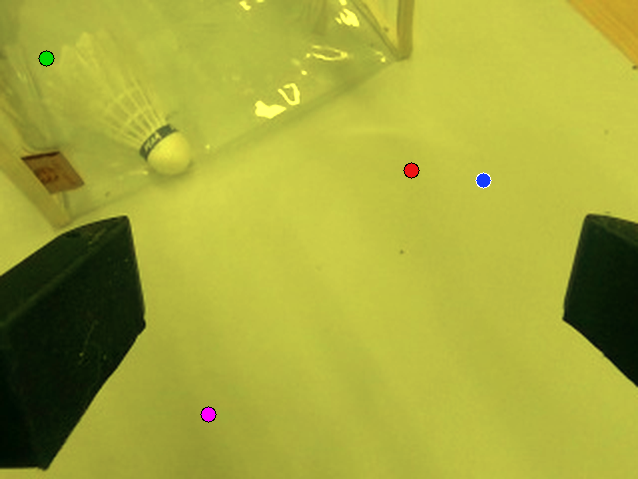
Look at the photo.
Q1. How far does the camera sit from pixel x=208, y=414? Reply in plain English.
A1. Looking through the camera, pixel x=208, y=414 is about 22.4 centimeters away.

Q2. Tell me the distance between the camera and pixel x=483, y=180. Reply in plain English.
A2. The estimated depth of pixel x=483, y=180 from the camera is 26.1 centimeters.

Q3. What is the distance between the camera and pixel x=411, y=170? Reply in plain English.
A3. The image puts pixel x=411, y=170 at a depth of 26.4 centimeters.

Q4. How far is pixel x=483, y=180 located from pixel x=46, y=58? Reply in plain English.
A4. The segment joining pixel x=483, y=180 and pixel x=46, y=58 has a length of 30.3 centimeters.

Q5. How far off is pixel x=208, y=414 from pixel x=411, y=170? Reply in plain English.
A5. The straight-line distance between pixel x=411, y=170 and pixel x=208, y=414 is 17.9 centimeters.

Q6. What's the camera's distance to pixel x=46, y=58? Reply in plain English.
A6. The camera is separated from pixel x=46, y=58 by 29.8 centimeters.

